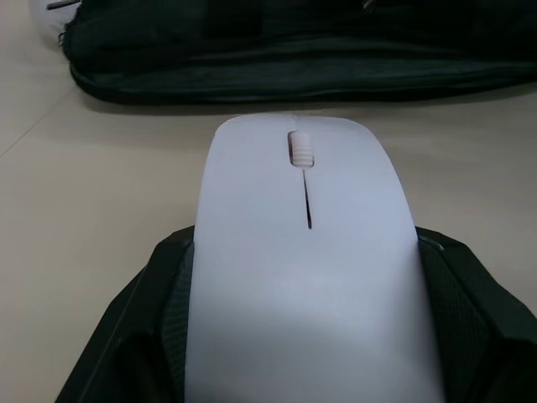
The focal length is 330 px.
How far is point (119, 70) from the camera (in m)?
0.221
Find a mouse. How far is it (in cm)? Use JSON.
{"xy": [308, 310], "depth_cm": 6.8}
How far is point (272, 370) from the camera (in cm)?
6.4
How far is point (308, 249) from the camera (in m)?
0.075
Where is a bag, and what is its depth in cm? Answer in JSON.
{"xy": [140, 50], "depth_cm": 21.3}
